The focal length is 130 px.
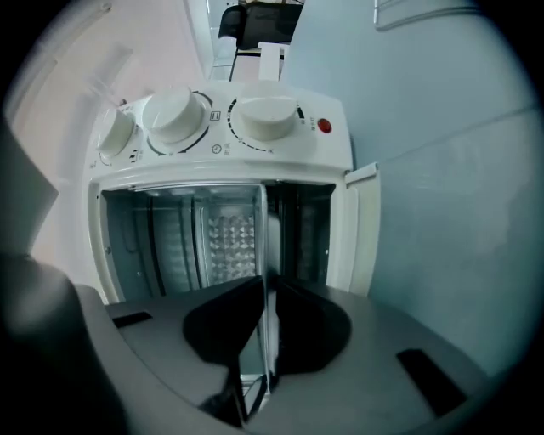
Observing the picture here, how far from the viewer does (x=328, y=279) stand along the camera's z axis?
3.98 inches

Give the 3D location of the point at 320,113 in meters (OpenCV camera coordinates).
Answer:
(0.037, -0.079, 0.081)

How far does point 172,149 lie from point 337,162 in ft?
0.376

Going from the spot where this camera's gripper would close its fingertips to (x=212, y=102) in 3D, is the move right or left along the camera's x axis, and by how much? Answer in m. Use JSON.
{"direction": "left", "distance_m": 0.034}

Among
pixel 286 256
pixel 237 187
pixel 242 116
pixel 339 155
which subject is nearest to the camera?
pixel 242 116

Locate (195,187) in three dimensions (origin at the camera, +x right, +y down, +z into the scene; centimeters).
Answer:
(-6.8, -2.4, 10.1)

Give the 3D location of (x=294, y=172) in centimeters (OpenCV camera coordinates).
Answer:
(1.5, -2.9, 8.3)

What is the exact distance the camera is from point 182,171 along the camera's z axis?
2.77 inches

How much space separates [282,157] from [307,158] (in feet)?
0.057

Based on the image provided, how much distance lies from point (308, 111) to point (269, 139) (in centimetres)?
4.2

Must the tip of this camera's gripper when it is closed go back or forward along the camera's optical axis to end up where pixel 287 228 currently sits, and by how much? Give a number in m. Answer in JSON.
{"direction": "forward", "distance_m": 0.036}

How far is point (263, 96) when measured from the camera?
63mm

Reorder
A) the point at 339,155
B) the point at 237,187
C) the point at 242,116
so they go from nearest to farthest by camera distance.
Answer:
1. the point at 242,116
2. the point at 339,155
3. the point at 237,187

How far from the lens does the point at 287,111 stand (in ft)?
0.207

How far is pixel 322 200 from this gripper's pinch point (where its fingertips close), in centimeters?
8.7

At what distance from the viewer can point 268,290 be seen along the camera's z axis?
0.098m

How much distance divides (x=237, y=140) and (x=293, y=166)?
0.130ft

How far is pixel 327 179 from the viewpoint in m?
0.090

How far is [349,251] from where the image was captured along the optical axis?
91 mm

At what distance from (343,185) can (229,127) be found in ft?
0.302

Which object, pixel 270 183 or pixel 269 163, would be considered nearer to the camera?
pixel 269 163

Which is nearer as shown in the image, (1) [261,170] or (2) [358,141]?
(1) [261,170]

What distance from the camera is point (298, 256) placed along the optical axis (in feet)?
0.477

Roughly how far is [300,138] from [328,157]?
2.4cm

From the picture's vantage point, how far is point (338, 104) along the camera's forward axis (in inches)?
3.28

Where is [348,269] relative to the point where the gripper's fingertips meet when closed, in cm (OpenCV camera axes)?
(6.9, -0.8, -1.4)

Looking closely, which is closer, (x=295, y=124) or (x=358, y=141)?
(x=295, y=124)
